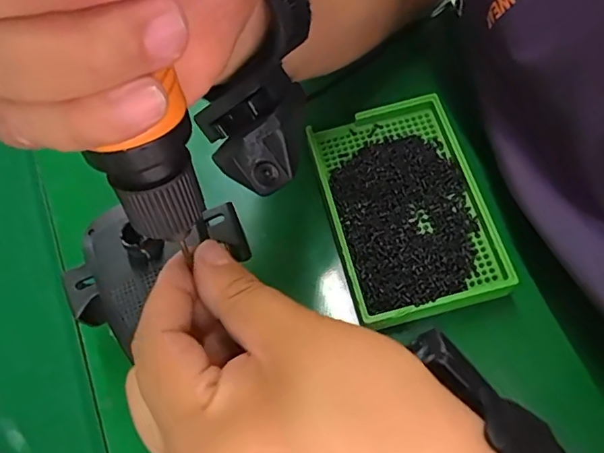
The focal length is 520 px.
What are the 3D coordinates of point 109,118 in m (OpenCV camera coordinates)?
(-0.047, -0.026, 0.126)

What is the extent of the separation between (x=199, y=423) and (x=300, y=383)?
0.03 m

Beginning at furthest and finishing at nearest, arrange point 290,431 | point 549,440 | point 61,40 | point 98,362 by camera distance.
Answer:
point 98,362, point 549,440, point 290,431, point 61,40

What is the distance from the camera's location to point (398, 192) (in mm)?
321

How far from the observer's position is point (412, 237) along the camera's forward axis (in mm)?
312

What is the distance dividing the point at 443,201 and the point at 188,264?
182 millimetres

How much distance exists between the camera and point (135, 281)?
0.874ft

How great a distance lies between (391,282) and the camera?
11.77 inches

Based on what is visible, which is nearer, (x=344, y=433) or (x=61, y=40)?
(x=61, y=40)

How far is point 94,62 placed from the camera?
11.4 cm

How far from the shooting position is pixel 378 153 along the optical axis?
0.33m

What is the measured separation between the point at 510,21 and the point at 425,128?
0.10m

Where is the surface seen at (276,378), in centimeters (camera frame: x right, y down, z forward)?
(-0.8, 4.9, 16.6)

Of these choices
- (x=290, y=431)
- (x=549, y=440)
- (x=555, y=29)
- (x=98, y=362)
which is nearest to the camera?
(x=290, y=431)

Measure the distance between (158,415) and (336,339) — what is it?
64mm

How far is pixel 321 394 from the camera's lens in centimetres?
16.3

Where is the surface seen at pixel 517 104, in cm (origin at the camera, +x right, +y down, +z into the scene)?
(11.3, -6.4, 27.1)

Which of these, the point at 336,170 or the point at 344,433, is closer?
the point at 344,433

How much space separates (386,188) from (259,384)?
185 millimetres

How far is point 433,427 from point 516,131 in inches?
7.20

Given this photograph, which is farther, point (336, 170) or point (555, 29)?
point (336, 170)

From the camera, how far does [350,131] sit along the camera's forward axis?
0.35 meters

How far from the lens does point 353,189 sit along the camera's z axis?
12.81 inches
